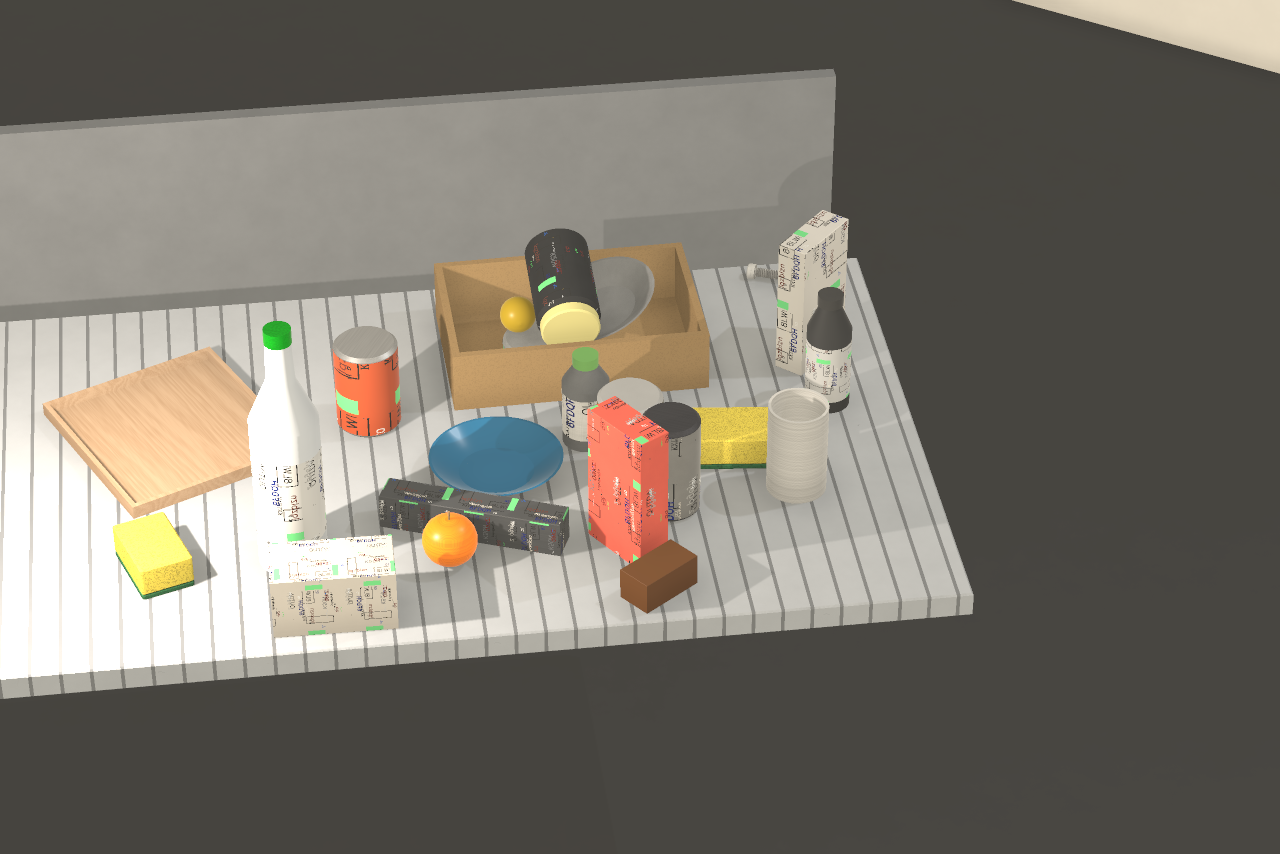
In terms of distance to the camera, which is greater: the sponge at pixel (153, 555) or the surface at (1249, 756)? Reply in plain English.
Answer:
I'd go with the surface at (1249, 756).
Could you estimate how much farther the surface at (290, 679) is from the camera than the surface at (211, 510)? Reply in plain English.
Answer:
Around 0.89 metres deeper.
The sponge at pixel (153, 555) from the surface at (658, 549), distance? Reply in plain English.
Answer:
Close to 0.54 metres.
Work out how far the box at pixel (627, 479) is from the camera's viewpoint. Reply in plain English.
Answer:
3.66 metres.
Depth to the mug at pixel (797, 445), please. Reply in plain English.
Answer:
Close to 3.76 metres.
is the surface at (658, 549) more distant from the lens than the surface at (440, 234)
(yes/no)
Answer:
No.
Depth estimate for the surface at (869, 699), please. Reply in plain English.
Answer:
It's 4.65 metres away.
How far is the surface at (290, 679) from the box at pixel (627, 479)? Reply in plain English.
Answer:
Close to 1.17 metres.
